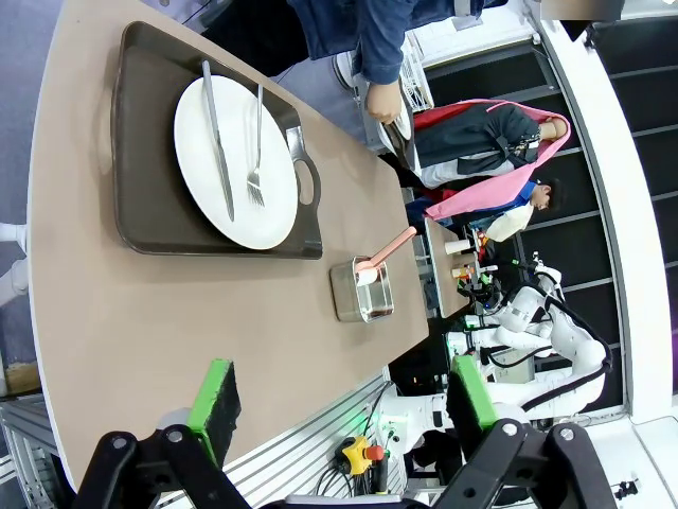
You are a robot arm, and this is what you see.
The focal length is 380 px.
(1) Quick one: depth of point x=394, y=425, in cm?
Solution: 108.0cm or so.
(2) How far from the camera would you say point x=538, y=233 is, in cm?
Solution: It's about 441.5cm away.
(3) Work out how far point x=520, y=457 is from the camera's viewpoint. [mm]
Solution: Depth: 94mm.
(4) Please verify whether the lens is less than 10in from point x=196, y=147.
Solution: no
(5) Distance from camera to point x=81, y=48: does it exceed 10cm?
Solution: yes
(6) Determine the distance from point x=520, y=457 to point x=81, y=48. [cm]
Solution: 48.6cm or so.
